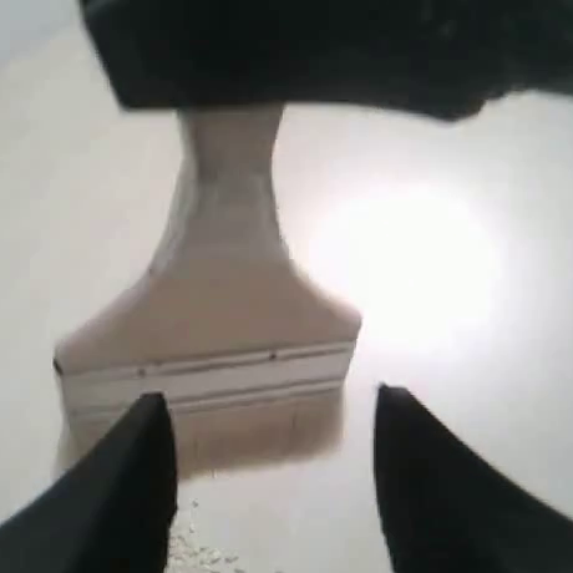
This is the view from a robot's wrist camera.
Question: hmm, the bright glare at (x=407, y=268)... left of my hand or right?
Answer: Right, I think.

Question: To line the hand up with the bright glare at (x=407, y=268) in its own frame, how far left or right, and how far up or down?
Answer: Move the gripper 10.3 cm to the right and 8.7 cm down.

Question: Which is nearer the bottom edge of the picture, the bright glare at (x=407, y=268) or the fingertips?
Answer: The fingertips are closer to the bottom edge than the bright glare at (x=407, y=268).

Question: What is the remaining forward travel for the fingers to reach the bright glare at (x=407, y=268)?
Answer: Approx. 32.8 cm.

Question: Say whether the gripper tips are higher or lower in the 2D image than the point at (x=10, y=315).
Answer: The gripper tips are lower in the 2D image.

